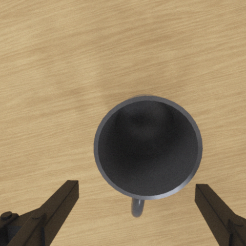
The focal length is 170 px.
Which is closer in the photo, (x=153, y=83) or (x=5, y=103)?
(x=153, y=83)

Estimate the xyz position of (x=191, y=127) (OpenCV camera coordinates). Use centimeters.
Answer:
(4.8, 0.3, 11.6)

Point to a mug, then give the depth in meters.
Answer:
[147, 149], 0.197 meters

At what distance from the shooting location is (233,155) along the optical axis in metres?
0.191

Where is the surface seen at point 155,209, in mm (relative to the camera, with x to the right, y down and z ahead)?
(41, 109, 214)

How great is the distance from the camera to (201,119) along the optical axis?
18.8cm

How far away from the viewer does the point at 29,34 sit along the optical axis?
0.191m

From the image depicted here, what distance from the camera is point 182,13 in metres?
0.171

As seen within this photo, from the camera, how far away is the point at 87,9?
0.592 ft

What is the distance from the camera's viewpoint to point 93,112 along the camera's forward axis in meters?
0.200

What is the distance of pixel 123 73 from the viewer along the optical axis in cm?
18.8

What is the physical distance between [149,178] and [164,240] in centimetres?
13.4

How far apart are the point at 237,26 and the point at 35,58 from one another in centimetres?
21.6

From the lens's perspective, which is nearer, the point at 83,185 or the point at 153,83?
the point at 153,83

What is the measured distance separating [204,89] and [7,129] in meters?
0.233

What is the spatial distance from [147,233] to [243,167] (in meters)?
0.146

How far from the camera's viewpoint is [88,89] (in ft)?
0.642
